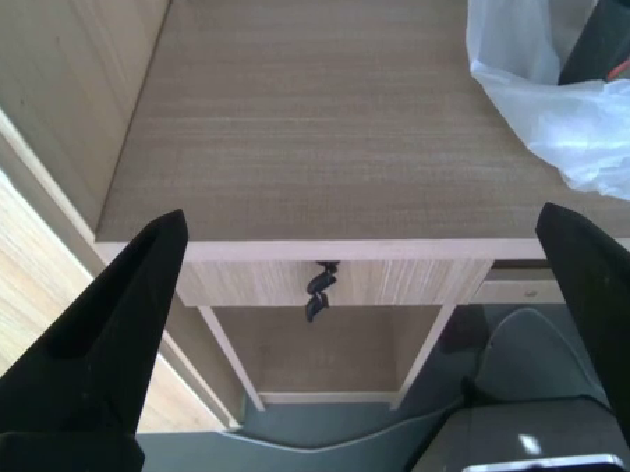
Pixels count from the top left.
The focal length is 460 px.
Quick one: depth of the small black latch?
The depth is 13.9 inches.
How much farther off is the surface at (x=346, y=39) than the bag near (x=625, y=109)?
I'd say 6.2 inches.
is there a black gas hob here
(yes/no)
No
